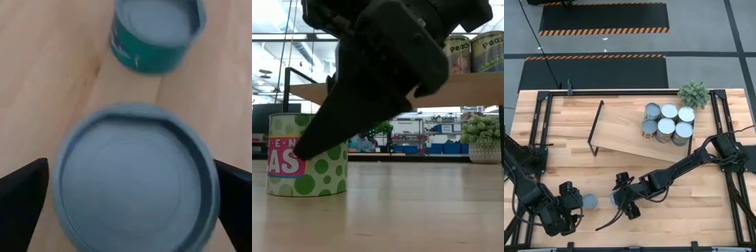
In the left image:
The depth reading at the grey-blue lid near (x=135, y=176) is 9 cm.
